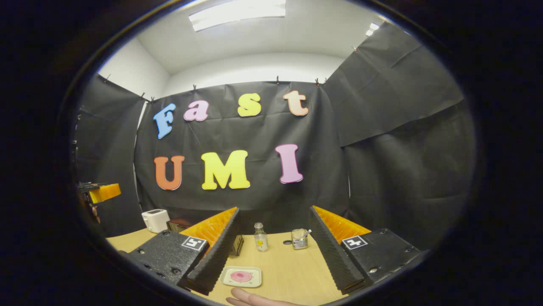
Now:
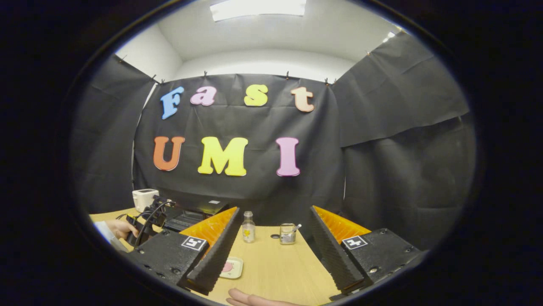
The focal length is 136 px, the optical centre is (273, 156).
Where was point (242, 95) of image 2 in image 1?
[235, 106]
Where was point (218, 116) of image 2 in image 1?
[214, 130]
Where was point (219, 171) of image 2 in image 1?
[223, 186]
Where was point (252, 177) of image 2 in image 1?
[256, 188]
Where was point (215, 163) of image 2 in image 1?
[218, 178]
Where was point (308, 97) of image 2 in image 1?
[301, 101]
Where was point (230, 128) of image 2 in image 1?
[227, 142]
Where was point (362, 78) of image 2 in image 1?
[352, 75]
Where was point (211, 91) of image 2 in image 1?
[203, 105]
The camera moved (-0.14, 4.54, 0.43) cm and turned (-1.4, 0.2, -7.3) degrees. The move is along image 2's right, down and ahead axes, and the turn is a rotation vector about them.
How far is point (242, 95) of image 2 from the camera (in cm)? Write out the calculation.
Same point in image 1: (235, 106)
Lens distortion: too large to triangulate
Depth ≈ 103.4 cm
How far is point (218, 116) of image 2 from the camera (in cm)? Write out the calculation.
Same point in image 1: (214, 130)
Lens distortion: too large to triangulate
Depth ≈ 97.0 cm
